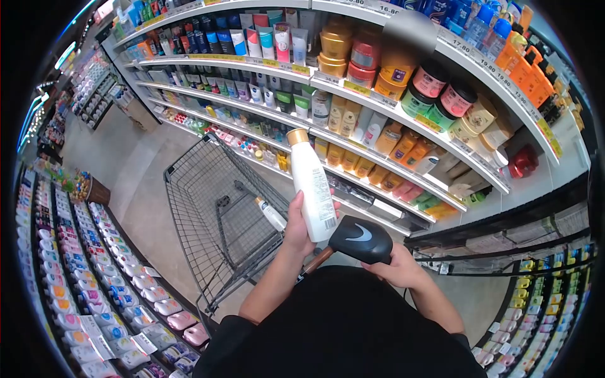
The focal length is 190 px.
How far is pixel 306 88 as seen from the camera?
70.5 centimetres

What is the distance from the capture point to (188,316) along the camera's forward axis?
3.336 feet

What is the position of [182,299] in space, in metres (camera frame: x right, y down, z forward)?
(-1.087, 0.875, 1.216)

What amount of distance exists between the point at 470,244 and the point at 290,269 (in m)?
0.899

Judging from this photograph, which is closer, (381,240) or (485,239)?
(381,240)

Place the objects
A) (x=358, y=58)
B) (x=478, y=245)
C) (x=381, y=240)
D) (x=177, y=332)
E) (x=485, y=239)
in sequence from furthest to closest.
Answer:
(x=177, y=332)
(x=478, y=245)
(x=485, y=239)
(x=358, y=58)
(x=381, y=240)

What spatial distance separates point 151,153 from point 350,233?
2.350 meters

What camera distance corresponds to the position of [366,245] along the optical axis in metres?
0.298

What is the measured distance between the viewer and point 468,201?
0.713 metres

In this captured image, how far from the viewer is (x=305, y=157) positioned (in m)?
0.368

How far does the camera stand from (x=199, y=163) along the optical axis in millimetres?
966

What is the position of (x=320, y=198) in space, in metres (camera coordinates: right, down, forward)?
(0.021, 0.003, 0.369)

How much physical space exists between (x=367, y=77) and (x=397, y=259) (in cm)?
51.2

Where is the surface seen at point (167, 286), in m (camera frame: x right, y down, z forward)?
(-1.252, 0.779, 1.221)

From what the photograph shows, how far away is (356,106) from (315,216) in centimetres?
48.6

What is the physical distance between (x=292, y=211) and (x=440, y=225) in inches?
41.50

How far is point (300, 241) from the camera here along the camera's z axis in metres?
0.372

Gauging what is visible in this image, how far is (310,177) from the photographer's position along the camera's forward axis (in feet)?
1.195

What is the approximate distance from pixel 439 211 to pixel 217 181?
135.4 centimetres

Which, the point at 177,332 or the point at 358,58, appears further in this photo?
the point at 177,332

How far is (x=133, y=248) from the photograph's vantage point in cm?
126.7

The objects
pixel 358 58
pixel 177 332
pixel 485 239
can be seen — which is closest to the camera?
pixel 358 58
